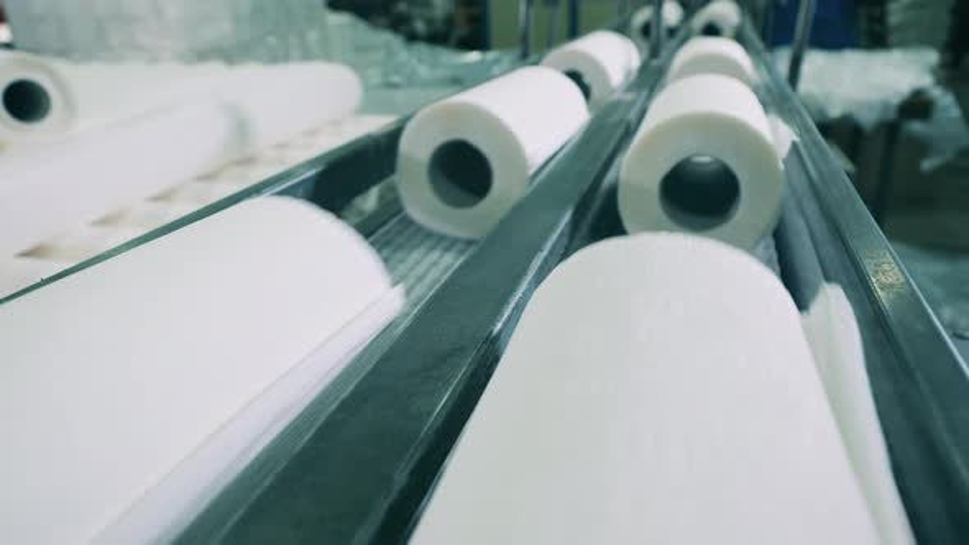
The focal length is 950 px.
1. How wide is the white cylindrical roll seen at (x=485, y=148) from the gripper's point of view?
A: 0.112 meters B: 0.054 meters
A
